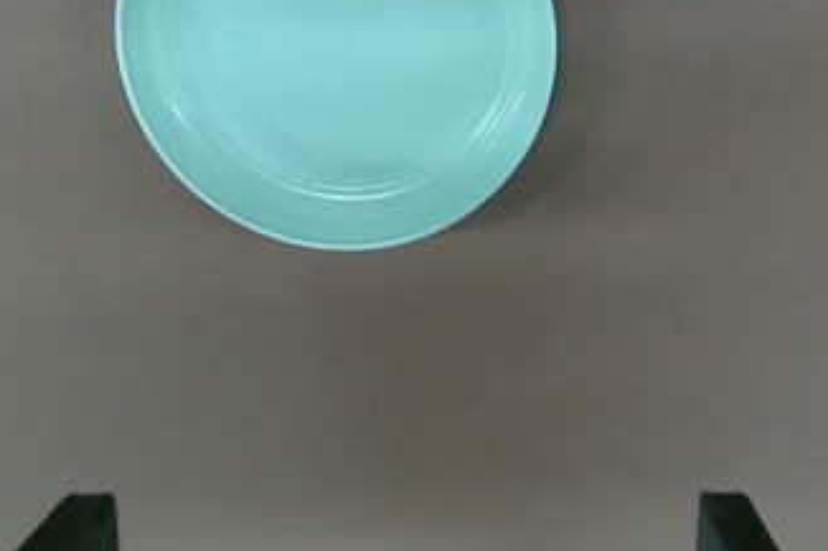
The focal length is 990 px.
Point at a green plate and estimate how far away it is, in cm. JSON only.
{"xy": [339, 16], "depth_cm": 45.7}
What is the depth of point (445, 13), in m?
0.455
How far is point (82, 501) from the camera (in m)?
0.145
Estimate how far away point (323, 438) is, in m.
0.540
